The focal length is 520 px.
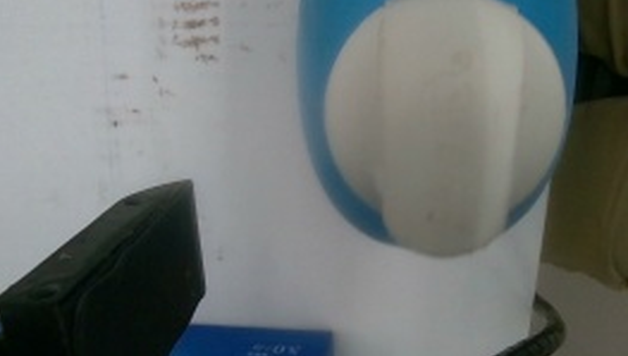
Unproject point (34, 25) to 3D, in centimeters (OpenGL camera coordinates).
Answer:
(-18.0, 10.0, -35.6)

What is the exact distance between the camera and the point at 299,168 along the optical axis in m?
0.351

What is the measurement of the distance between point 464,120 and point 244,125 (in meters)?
0.298

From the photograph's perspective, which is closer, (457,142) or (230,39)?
(457,142)

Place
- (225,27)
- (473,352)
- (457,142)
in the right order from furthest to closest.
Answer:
1. (473,352)
2. (225,27)
3. (457,142)

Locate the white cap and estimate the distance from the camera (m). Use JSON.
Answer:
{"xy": [445, 118], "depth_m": 0.061}

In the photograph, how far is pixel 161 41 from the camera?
347 millimetres

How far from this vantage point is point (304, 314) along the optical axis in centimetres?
37.5

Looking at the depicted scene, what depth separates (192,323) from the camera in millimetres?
390

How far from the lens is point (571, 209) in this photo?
1.484ft

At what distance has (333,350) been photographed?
369 mm

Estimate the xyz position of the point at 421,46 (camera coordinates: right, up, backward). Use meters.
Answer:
(0.013, 0.016, -0.061)

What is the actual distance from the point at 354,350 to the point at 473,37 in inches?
13.63

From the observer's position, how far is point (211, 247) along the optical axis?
37.4 cm

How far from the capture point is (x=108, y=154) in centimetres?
36.9

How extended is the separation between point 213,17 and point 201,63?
0.030 meters

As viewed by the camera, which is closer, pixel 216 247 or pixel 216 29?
pixel 216 29

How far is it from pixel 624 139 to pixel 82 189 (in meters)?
0.441
